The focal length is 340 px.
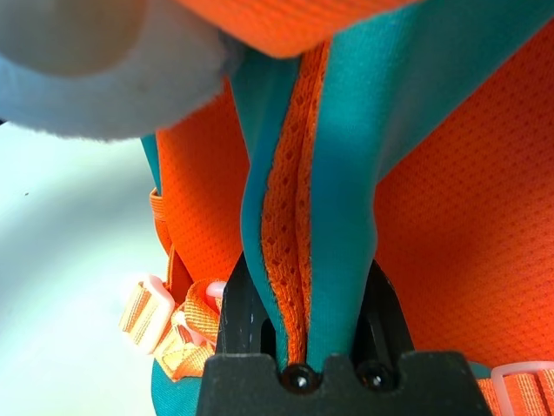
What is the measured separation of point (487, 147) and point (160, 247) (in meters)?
0.26

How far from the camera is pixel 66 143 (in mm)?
494

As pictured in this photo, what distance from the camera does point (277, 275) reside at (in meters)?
0.07

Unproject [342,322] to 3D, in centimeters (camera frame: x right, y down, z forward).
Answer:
(1.4, 2.5, 7.4)

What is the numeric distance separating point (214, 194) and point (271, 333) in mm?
55

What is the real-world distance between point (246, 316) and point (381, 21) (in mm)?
62

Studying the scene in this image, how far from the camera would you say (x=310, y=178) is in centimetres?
6.3

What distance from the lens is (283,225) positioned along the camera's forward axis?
6.7 centimetres

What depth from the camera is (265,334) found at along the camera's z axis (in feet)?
0.24

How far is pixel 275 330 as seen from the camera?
77 millimetres

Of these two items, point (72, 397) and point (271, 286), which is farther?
point (72, 397)

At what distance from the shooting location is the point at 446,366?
0.204 ft

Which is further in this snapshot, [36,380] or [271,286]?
[36,380]

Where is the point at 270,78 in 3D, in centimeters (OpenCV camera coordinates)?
(-0.1, -2.2, 5.9)

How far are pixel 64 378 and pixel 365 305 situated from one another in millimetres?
232

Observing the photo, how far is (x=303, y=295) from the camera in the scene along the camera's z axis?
7.5cm

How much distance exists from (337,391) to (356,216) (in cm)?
3.1

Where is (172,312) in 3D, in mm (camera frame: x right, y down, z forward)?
(-46, 46, 150)

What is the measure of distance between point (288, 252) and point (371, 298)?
2.6cm

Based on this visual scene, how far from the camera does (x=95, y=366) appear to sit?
223mm
